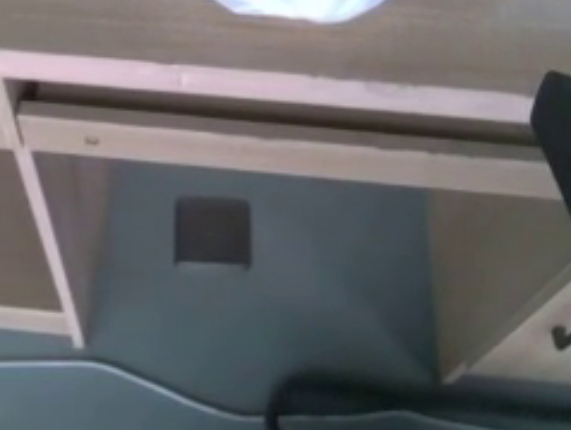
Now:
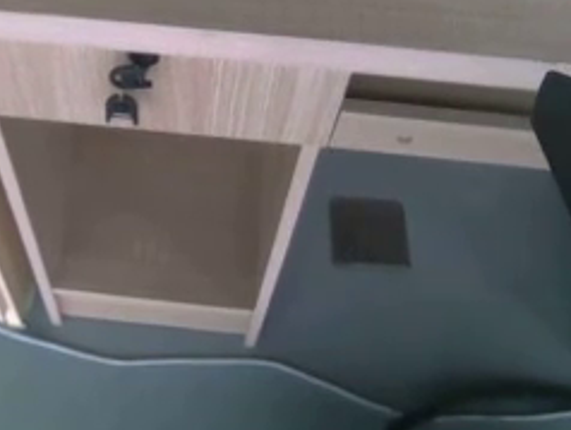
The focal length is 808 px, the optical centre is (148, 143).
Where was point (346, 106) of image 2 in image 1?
[22, 110]
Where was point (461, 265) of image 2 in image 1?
[302, 264]
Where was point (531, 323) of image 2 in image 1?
[366, 322]
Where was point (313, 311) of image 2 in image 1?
[148, 312]
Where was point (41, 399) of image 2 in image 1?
out of view
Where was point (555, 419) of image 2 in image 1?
[381, 418]
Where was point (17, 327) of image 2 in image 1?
out of view
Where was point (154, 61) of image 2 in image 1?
out of view
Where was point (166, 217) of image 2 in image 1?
out of view
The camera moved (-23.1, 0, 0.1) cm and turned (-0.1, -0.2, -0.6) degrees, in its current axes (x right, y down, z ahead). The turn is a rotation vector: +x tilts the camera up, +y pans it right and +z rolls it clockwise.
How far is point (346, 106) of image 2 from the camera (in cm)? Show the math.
In image 1: (22, 110)
Lens distortion: small
With the camera's turn undone = (22, 110) rotated by (0.1, 0.2, 0.6) degrees = (25, 107)
Disparity in x = 25 − 346 = -321 px
Pixels from centre = 25 − 148 = -123 px
Depth = (focal length × move right − pixels from centre × move ahead) ÷ disparity = (808 × (-23.1) − (-123) × 0.1) ÷ (-321) = (-18664.8 − (-12.3)) ÷ (-321) = -18652.5 ÷ (-321) = 58.1 cm
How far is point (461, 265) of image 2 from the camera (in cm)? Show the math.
In image 1: (302, 264)
Lens distortion: small
With the camera's turn undone = (302, 264) rotated by (0.1, 0.2, 0.6) degrees = (304, 264)
Disparity in x = 304 − 461 = -157 px
Pixels from centre = 304 − 148 = 156 px
Depth = (focal length × move right − pixels from centre × move ahead) ÷ disparity = (808 × (-23.1) − 156 × 0.1) ÷ (-157) = (-18664.8 − 15.6) ÷ (-157) = -18680.4 ÷ (-157) = 119.0 cm
